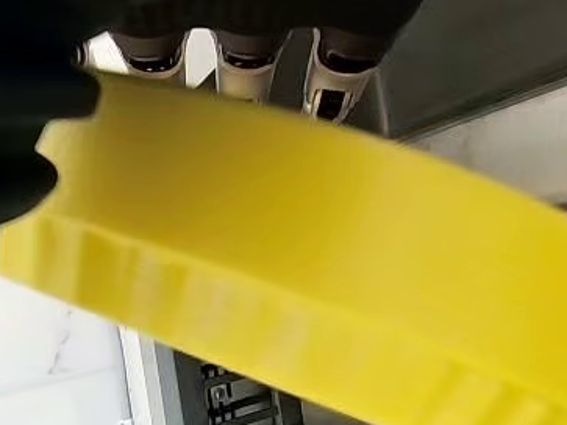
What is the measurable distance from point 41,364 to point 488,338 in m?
0.422

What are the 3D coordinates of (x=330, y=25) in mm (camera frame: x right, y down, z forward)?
(7, -31, 88)

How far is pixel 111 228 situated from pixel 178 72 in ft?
0.185

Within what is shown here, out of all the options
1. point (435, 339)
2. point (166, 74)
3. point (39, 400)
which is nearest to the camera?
point (435, 339)

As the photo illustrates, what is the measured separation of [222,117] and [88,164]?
2.6cm

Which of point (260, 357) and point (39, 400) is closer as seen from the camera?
point (260, 357)

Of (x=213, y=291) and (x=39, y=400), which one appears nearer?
(x=213, y=291)

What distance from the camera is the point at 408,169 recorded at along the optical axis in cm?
9.1

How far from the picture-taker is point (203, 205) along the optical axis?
86 millimetres

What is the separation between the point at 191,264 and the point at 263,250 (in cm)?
1.3

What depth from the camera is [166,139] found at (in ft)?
0.287

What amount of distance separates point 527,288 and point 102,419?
44.1 centimetres

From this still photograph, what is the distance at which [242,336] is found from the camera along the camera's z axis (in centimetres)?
9.5

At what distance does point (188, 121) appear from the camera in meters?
0.089

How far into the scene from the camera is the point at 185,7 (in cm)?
7.9

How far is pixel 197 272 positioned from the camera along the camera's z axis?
0.085 meters

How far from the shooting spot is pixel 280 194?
0.089 metres

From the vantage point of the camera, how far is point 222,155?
0.088m

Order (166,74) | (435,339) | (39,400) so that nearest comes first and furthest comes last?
(435,339)
(166,74)
(39,400)

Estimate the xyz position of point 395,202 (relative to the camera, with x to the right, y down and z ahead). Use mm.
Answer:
(19, -2, 89)

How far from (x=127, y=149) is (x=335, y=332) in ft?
0.161

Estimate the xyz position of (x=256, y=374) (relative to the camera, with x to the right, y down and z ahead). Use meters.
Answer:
(-0.005, 0.034, 0.102)

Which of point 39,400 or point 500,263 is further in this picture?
point 39,400
